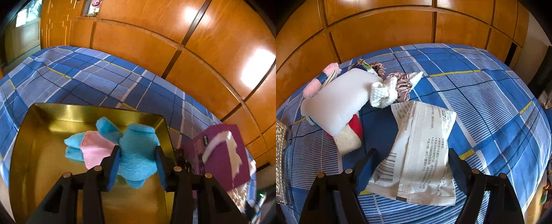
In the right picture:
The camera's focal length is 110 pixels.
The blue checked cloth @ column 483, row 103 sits 6.3 inches from the camera.
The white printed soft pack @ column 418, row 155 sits 3.4 inches from the camera.
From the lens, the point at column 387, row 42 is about 11.9 inches away.
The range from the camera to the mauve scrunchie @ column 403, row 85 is 4.9 inches.
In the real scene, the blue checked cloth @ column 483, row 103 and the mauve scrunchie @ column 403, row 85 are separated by 5.7 inches, point to point.
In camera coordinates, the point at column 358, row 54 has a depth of 11.7 inches.
